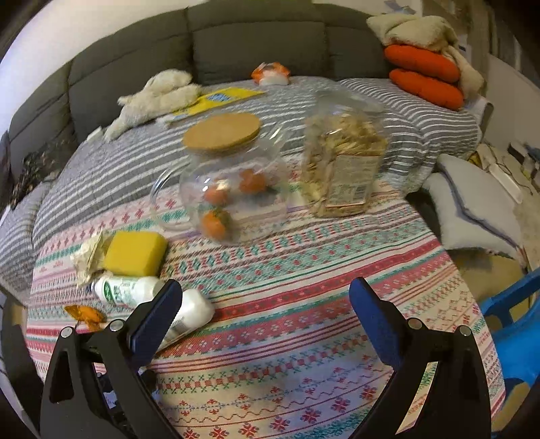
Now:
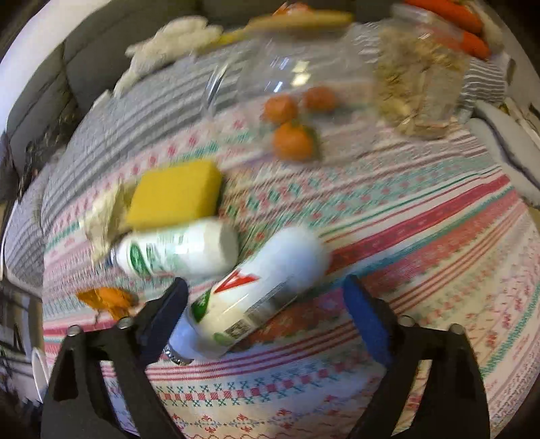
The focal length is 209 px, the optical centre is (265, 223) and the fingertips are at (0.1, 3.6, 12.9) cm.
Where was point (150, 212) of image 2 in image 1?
[118, 263]
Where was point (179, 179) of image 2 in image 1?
[137, 244]
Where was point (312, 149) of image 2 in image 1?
[225, 233]
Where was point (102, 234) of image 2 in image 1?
[85, 268]
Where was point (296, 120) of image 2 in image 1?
[219, 208]
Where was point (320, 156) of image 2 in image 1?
[231, 238]
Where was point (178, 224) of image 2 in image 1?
[134, 276]
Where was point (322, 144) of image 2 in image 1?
[236, 228]
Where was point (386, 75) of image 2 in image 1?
[307, 161]
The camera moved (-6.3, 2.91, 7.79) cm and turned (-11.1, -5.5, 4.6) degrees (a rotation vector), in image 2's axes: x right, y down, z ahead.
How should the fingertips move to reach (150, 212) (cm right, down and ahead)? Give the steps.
In image 1: (118, 263)
Lens distortion: too large to triangulate
Depth by eye ≈ 15.6 cm
Right of the camera ≈ -9.7 cm
Down from the camera ≈ -0.9 cm
Offset = (right, down, depth) − fingertips = (-9.7, -0.9, 15.6) − (0.1, 3.6, 12.9) = (-9.8, -4.5, 2.7) cm
If I closed now, would that point be between the fingertips? no
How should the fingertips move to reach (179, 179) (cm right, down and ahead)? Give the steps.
In image 1: (137, 244)
Lens distortion: too large to triangulate
Depth by eye ≈ 16.2 cm
Right of the camera ≈ -7.2 cm
Down from the camera ≈ -3.7 cm
Offset = (right, down, depth) − fingertips = (-7.2, -3.7, 16.2) − (0.1, 3.6, 12.9) = (-7.3, -7.3, 3.3) cm
If I closed now, would that point be between the fingertips? no
